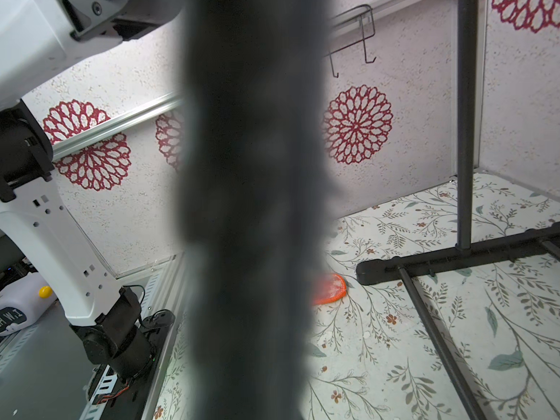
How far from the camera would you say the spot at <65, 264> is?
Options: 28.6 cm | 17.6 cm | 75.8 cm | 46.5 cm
28.6 cm

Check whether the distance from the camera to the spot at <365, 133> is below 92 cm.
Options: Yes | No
Yes

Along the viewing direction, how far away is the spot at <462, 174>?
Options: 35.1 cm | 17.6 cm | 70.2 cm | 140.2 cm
35.1 cm

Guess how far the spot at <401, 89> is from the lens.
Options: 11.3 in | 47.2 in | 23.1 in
23.1 in

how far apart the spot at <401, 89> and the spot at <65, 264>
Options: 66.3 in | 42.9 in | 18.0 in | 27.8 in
27.8 in

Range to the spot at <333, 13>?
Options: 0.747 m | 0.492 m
0.492 m

